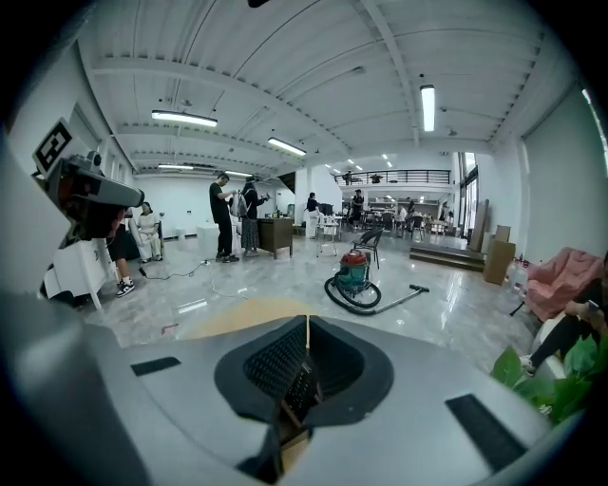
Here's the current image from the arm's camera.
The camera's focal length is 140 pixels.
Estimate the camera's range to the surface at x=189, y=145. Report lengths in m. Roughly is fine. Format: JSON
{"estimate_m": 2.87}
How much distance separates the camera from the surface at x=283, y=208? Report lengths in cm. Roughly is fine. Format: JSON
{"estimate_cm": 574}
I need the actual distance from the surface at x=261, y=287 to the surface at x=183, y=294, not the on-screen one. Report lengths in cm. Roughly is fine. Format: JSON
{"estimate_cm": 92}
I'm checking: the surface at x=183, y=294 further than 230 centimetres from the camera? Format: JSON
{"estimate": false}
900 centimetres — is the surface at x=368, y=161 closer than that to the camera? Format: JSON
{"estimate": true}
